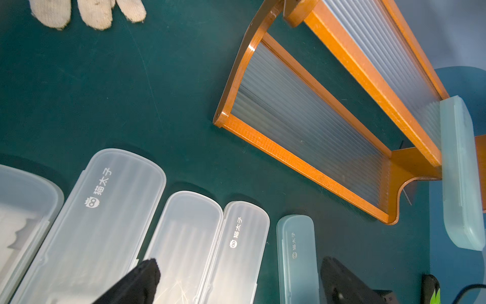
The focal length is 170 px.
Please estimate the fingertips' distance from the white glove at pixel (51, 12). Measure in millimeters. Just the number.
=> 284
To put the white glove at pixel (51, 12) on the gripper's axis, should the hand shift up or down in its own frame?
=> up
